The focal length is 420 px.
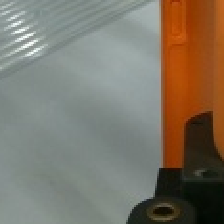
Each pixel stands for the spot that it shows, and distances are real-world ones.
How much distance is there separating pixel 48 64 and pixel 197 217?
9.53 inches

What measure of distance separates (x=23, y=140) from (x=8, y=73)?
6.7cm

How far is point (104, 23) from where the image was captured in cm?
33.1

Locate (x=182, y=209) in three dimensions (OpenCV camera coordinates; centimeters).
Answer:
(1.2, 1.6, 6.8)

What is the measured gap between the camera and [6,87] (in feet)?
0.946

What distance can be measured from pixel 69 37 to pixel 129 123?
106mm

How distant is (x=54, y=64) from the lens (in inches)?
11.85

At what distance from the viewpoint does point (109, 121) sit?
252 millimetres

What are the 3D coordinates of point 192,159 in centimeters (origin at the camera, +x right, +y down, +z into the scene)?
(1.5, 0.9, 7.8)

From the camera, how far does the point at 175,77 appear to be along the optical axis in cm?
13.4

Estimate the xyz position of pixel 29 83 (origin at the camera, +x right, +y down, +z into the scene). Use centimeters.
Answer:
(-5.2, -1.9, 28.9)

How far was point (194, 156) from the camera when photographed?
0.080 m

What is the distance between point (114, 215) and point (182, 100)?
8.9 cm

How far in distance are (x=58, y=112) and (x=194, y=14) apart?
0.157 meters

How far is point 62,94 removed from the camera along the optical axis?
0.276 meters

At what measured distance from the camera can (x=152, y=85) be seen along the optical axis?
271 mm

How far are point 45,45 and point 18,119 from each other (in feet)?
0.249

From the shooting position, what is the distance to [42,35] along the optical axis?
0.328 m
